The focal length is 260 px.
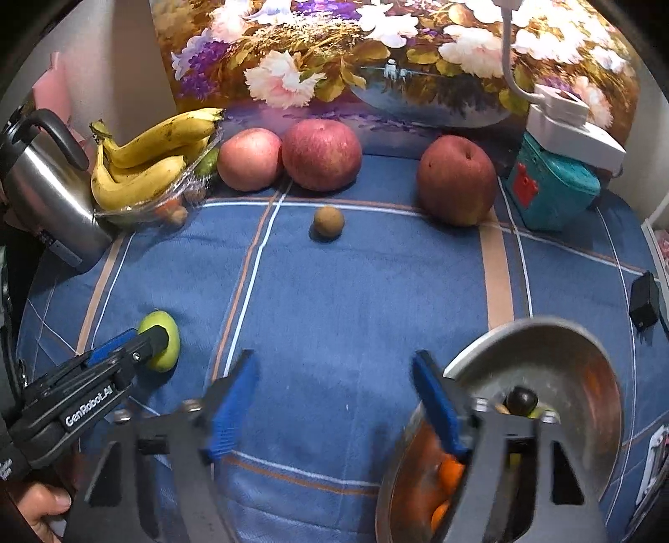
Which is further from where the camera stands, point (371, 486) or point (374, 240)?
point (374, 240)

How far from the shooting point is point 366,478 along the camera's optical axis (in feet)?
0.44

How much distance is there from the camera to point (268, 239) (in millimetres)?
220

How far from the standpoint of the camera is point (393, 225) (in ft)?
0.70

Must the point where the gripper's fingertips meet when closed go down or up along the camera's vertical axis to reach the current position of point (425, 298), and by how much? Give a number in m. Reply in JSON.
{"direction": "up", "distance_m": 0.028}

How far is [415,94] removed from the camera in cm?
19.0

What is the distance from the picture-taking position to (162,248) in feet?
0.77

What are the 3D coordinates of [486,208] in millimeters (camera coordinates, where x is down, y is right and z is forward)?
(-66, 129, 182)

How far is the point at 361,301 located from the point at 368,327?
20mm

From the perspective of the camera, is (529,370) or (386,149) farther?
(386,149)

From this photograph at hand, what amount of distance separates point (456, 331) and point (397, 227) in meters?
0.10

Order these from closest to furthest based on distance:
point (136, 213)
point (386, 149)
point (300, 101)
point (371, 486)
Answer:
point (371, 486) → point (136, 213) → point (300, 101) → point (386, 149)

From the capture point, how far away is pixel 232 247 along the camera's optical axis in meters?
0.22

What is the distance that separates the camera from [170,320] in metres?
0.18

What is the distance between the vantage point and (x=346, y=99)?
0.21 meters

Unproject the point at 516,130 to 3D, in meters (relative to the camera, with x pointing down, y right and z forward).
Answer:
(-0.168, 0.196, 0.182)

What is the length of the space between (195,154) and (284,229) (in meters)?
0.14

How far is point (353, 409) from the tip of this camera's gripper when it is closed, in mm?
54

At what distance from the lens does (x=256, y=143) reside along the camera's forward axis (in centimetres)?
21.1

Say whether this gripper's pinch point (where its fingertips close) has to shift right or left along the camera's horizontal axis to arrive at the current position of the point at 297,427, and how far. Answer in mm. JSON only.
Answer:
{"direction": "left", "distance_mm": 26}

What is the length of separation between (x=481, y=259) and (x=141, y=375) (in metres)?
0.32

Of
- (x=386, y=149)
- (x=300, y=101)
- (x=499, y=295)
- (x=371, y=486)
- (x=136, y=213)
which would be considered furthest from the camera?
(x=386, y=149)

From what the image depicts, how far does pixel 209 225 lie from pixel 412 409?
247 mm

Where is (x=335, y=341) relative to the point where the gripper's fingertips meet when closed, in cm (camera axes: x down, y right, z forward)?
(0.1, 0.0, 4.8)

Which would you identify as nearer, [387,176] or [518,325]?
[518,325]

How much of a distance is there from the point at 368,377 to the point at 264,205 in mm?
183

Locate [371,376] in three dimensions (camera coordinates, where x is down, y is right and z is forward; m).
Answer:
(0.060, 0.025, 0.164)
